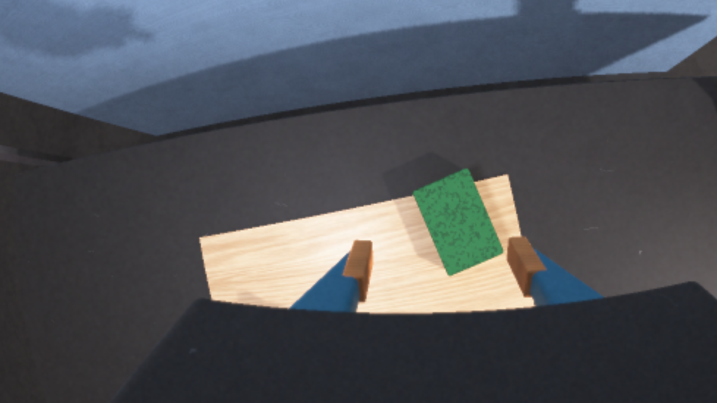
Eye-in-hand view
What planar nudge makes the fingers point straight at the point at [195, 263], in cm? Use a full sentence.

The alignment correction needed for the point at [195, 263] in the gripper frame is 31 centimeters to the left and 17 centimeters down.

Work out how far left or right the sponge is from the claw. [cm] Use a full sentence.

The off-center distance of the sponge from the gripper centerline is 4 centimeters to the right.

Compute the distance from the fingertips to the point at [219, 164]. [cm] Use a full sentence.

Distance from the claw tips to the point at [219, 164] is estimated at 41 centimeters.

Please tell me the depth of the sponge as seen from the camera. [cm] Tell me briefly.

The camera depth at the sponge is 38 centimeters.

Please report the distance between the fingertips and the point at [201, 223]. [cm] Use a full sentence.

The distance separating the point at [201, 223] from the fingertips is 43 centimeters.

